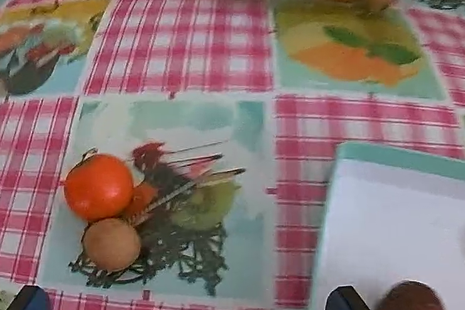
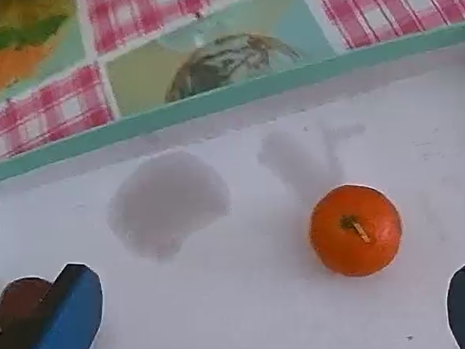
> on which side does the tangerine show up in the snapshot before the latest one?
Left.
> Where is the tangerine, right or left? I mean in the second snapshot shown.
Right.
